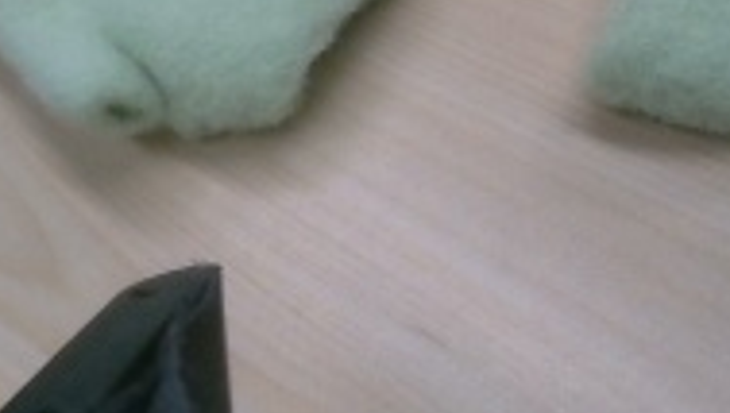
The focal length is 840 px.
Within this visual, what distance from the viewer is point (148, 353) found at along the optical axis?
0.080 m

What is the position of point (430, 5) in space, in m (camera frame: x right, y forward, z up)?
(0.015, 0.189, 0.044)

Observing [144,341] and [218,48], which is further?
[218,48]

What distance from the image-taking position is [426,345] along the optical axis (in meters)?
0.142

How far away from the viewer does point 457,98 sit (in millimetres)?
172

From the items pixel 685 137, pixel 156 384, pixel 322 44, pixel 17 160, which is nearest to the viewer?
pixel 156 384

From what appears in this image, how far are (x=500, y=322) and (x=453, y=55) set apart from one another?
2.52 inches

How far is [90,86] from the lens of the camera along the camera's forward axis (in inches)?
6.56

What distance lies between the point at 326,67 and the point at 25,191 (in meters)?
0.070

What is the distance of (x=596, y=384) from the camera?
0.428ft

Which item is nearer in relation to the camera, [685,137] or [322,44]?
[685,137]

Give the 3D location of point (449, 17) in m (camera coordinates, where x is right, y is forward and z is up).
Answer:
(0.019, 0.186, 0.041)

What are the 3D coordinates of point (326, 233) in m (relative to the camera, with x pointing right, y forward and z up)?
(-0.007, 0.161, -0.005)

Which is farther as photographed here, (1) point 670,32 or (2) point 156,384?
(1) point 670,32

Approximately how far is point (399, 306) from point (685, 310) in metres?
0.049

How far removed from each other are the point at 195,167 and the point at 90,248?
1.04 inches

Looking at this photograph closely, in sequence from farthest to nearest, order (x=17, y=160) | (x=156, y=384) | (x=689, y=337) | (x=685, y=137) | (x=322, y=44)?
(x=17, y=160) > (x=322, y=44) > (x=685, y=137) > (x=689, y=337) > (x=156, y=384)

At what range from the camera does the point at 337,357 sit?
0.145 metres

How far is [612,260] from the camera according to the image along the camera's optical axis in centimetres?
14.2

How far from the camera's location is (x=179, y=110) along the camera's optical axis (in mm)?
174

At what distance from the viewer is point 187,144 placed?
18.4 centimetres
